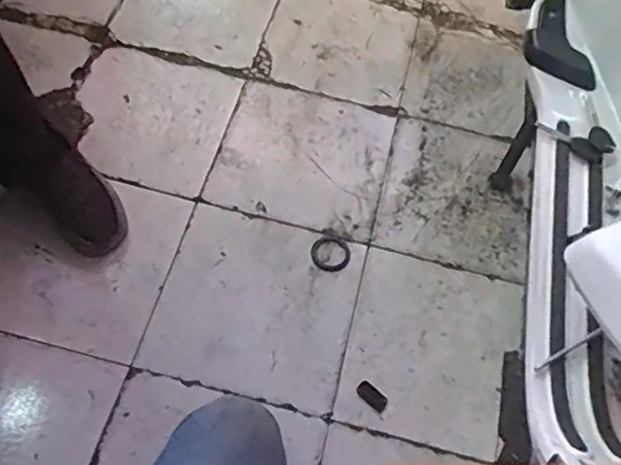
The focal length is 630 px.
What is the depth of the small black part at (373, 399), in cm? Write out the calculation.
Endpoints: (358, 384), (385, 408)
Physical size: about 5.3 cm
Apparent size = sqrt((385 - 358)^2 + (408 - 384)^2) = 36 px
Depth = focal length * physical size / apparent size = 630 * 5.3 / 36 = 92.8 cm
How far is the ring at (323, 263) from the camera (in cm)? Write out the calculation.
Endpoints: (310, 253), (351, 253)
Physical size: about 6.8 cm
Apparent size = 351 - 310 = 41 px
Depth = focal length * physical size / apparent size = 630 * 6.8 / 41 = 104.5 cm
